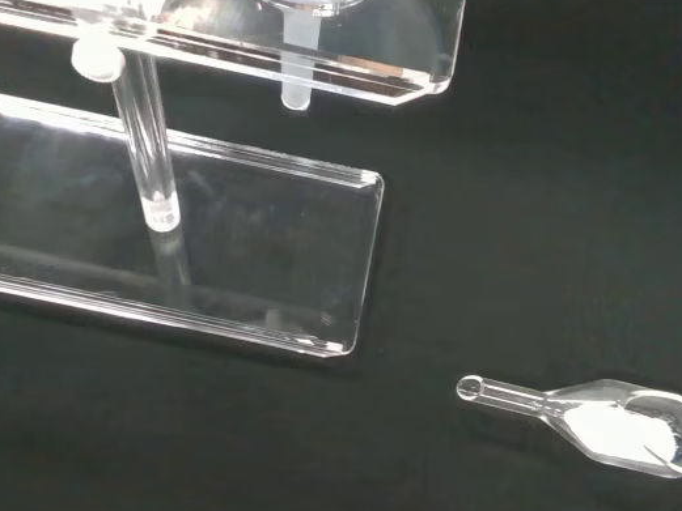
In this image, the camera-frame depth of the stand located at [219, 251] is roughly 37.6 cm.
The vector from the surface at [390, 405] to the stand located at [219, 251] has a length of 10.7 cm.
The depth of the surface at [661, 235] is 40.8 cm.
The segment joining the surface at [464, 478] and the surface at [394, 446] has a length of 3.2 cm.
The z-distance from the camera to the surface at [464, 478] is 34.5 cm.
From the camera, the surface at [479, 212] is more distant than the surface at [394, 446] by 5.4 cm.
